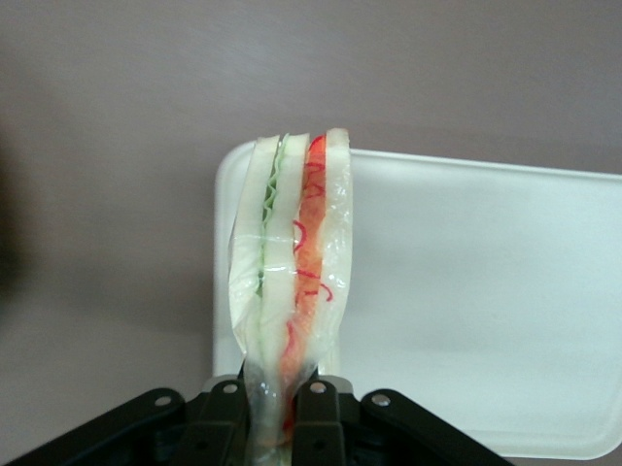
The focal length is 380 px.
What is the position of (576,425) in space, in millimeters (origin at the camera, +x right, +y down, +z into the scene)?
(248, 177, 354)

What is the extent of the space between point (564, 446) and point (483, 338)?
15.2cm

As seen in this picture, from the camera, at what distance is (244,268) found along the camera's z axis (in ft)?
0.448

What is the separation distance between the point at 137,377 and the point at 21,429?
11.9cm

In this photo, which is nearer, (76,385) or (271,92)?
(271,92)

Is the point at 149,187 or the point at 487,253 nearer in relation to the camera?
the point at 149,187

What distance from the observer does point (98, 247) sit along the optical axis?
0.946ft

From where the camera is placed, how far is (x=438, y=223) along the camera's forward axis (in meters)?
0.291

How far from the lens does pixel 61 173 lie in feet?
0.889

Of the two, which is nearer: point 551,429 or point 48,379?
point 48,379

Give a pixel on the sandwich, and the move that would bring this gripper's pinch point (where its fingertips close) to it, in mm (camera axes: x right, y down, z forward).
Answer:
(290, 282), offset (4, -37, -31)

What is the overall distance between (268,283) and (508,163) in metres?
0.230

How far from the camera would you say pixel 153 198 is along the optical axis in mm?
279

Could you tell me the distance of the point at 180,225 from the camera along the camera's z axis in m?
0.286

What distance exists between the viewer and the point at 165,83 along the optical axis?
25.6 centimetres

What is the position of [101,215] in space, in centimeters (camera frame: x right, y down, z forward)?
(-15.9, -1.7, 28.1)

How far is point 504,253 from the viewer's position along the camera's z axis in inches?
11.83

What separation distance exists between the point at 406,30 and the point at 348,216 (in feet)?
0.572
